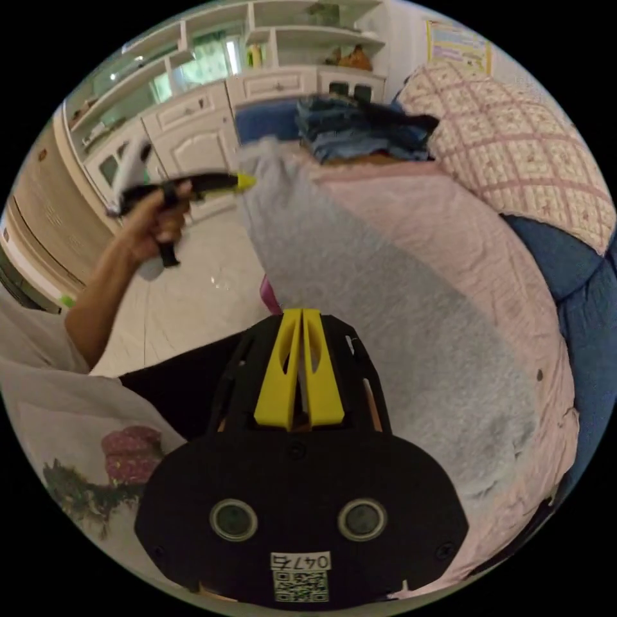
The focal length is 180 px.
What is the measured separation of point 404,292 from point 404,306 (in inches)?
1.31

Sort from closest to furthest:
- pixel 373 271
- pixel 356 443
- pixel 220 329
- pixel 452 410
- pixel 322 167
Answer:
pixel 356 443 < pixel 452 410 < pixel 373 271 < pixel 322 167 < pixel 220 329

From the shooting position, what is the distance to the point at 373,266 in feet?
1.195

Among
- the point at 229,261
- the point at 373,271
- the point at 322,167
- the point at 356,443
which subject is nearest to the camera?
the point at 356,443

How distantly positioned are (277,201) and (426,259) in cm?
47.1

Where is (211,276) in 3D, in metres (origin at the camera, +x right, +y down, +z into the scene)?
(-0.835, -0.337, 1.381)

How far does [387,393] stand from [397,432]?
7.0cm

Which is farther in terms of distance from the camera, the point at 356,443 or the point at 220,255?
the point at 220,255

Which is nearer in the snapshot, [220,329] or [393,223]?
[393,223]

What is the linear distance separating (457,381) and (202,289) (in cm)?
161.5

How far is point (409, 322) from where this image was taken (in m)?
0.307

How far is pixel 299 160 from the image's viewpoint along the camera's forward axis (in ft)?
2.204

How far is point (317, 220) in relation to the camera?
0.440 m

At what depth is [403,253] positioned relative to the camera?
1.214ft

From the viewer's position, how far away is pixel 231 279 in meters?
1.335

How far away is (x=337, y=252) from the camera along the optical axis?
1.270ft

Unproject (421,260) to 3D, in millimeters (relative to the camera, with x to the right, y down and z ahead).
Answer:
(265, -130, 366)

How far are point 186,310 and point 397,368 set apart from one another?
4.924 feet

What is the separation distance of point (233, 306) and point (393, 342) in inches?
45.70

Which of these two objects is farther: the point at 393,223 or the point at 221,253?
the point at 221,253

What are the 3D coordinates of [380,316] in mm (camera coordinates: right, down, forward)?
(133, 1, 318)

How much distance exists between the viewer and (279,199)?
20.18 inches

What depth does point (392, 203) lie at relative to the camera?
1.542 feet
